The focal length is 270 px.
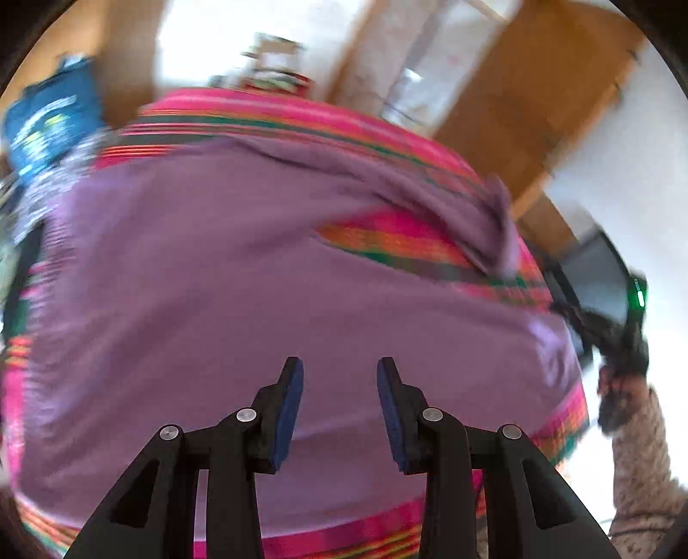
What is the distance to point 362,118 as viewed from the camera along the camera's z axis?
512mm

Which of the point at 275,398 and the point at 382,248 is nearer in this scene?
the point at 275,398

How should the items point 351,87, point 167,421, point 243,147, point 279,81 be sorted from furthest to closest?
point 351,87
point 279,81
point 243,147
point 167,421

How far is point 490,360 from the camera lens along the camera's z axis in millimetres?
246

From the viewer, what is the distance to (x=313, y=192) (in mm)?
263

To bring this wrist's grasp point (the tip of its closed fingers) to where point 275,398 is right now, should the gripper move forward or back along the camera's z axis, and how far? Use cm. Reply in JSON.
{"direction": "back", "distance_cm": 4.5}

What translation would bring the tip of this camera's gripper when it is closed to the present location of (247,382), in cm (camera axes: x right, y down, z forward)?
(-6.2, 2.2, 2.8)

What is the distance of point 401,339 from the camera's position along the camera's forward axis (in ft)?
0.71

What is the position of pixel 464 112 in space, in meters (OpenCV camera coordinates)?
(0.773, -1.168, 1.258)

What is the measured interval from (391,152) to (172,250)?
16.79 inches

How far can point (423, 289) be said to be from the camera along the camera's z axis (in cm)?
25.1

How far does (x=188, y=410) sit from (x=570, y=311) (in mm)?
433

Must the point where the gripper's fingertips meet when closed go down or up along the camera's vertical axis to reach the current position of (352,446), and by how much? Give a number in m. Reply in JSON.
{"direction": "down", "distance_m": 0.067}

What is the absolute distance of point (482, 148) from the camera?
3.707 ft

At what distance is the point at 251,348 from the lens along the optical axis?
0.560 ft

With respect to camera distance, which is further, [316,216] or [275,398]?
[316,216]

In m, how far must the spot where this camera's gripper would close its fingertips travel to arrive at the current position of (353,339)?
0.07

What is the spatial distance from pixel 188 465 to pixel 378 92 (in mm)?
1904

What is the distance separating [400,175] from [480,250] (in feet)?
0.49

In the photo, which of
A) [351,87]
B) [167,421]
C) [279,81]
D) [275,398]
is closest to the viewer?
[275,398]

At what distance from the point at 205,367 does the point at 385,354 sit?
0.441ft

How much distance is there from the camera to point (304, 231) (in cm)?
23.7

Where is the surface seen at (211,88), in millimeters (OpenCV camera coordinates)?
(-289, -456, 395)

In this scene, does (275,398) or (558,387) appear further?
(558,387)

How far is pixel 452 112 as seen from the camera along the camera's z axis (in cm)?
138.7

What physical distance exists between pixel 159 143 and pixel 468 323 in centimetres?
45.2

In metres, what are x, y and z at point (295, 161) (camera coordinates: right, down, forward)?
(-0.058, -0.164, 0.293)
